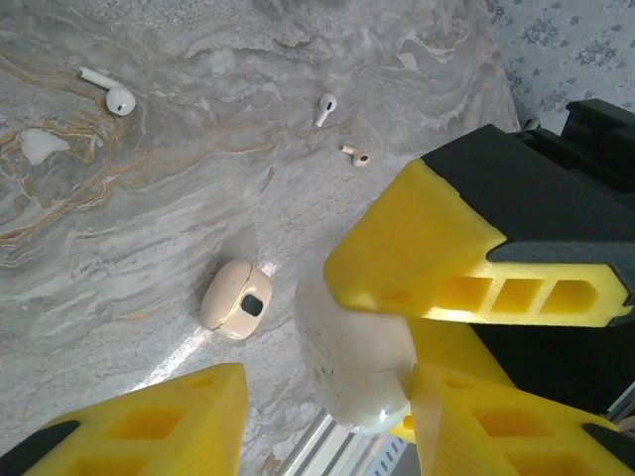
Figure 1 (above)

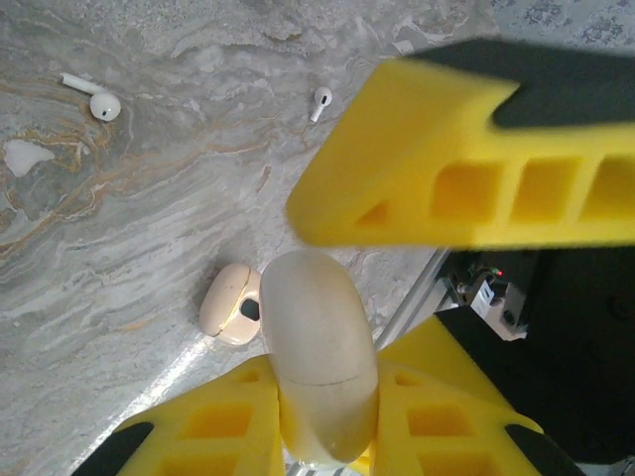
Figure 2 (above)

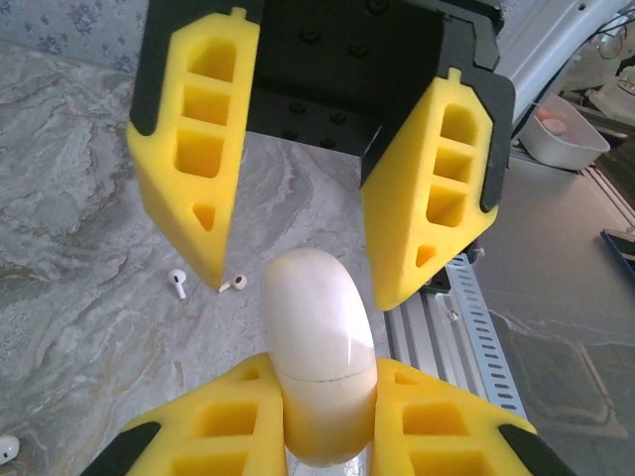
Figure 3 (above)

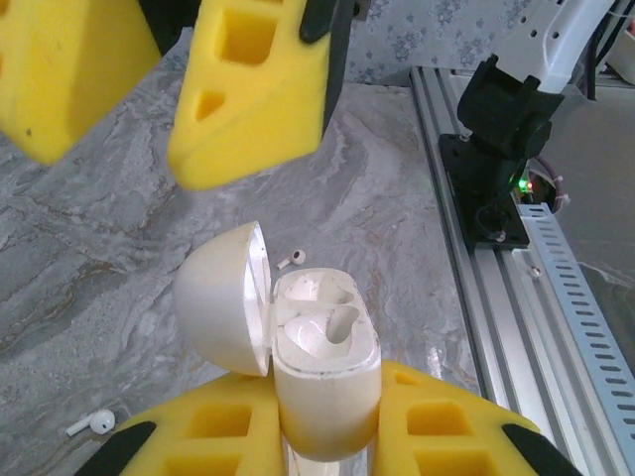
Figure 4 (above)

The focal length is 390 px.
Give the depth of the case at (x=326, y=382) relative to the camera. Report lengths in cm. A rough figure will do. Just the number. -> 6
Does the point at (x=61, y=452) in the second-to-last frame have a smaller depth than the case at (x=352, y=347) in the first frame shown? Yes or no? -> No
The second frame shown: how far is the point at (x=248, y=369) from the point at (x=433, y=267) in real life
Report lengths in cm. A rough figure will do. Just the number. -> 40
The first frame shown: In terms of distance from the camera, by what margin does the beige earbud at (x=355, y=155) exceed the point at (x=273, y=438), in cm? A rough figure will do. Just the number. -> 5
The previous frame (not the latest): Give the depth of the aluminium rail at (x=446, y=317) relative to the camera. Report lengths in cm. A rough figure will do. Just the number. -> 45
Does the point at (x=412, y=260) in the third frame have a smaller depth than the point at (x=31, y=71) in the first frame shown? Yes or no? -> Yes
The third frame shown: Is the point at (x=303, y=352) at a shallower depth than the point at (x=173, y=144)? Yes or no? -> Yes
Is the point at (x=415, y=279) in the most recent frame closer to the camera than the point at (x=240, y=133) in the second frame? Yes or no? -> No
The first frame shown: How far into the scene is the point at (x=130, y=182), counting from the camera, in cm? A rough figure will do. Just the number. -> 25
